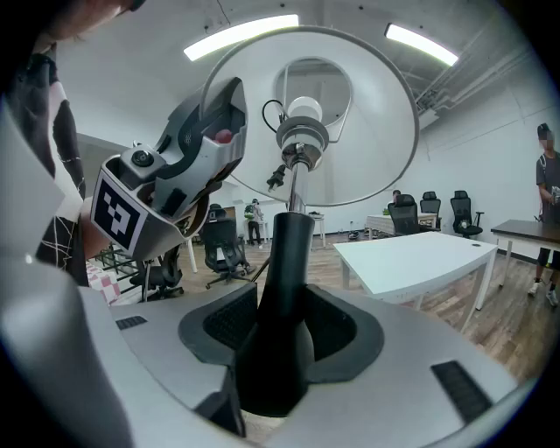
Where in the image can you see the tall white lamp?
(301, 131)

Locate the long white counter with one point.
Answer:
(421,258)

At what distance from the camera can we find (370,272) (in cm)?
44.4

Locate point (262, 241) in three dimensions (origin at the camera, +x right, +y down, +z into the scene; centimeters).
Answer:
(-68.3, 79.7, 466.3)

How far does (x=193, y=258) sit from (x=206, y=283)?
758mm

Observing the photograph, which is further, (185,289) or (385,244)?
(185,289)

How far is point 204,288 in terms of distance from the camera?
1756mm

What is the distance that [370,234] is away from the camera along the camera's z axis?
106.26 inches

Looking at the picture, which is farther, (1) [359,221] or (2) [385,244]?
(1) [359,221]

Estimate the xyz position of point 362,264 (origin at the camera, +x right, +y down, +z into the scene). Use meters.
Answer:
(0.362, 0.203, 0.526)

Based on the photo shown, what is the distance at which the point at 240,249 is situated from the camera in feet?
6.152

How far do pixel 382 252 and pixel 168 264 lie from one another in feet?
6.836

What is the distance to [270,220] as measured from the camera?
483.2 centimetres

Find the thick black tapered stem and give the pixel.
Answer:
[288, 255]

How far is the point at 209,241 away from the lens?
1.647 meters

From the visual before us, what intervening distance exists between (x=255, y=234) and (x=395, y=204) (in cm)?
386.0

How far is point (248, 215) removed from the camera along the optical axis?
438.8cm

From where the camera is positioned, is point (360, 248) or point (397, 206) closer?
point (360, 248)

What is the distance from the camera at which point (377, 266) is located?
48.1 centimetres

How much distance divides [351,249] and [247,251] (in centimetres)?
334.5
